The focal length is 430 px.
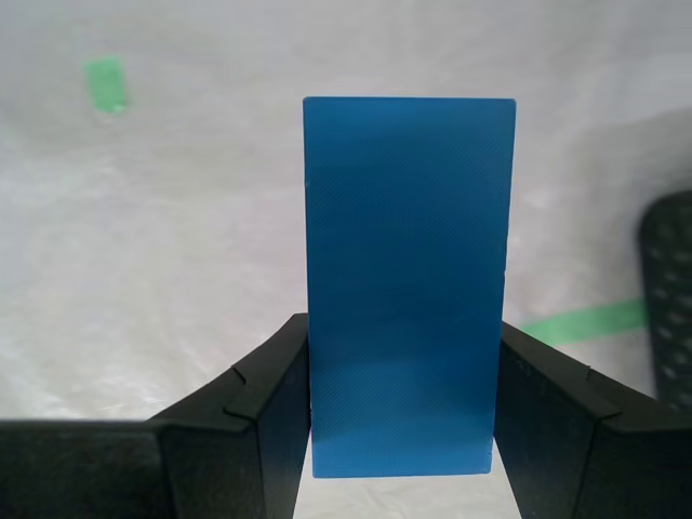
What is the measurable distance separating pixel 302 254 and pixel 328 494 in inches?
5.84

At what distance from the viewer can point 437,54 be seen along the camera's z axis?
8.99 inches

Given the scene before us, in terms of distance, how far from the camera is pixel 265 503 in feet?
0.205

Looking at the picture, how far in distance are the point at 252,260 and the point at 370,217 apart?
0.167m

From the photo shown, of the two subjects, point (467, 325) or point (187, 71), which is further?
point (187, 71)

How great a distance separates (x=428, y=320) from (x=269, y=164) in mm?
171

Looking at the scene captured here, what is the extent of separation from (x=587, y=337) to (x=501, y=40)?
0.179 m

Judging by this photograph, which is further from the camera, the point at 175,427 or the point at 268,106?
the point at 268,106

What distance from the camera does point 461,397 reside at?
8.9 centimetres

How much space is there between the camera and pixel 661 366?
24.9 cm

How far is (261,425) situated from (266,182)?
19.1 cm

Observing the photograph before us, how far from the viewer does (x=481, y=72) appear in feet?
0.757

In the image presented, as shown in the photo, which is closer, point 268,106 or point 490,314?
point 490,314

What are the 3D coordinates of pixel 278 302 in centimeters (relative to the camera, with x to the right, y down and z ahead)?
(-4.3, 2.2, 24.2)

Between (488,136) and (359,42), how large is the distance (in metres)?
0.175

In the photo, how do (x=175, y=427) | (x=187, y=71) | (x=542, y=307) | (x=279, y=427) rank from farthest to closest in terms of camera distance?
(x=542, y=307) → (x=187, y=71) → (x=279, y=427) → (x=175, y=427)

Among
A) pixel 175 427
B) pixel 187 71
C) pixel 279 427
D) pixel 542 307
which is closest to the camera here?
pixel 175 427

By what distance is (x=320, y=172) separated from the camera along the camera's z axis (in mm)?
81

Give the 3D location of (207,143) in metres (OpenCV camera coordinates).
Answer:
(-0.080, -0.066, 0.230)

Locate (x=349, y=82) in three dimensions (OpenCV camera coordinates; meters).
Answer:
(-0.002, -0.098, 0.229)

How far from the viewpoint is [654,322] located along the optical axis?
0.247 metres

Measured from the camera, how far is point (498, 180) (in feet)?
0.270

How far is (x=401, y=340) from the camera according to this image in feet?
0.289
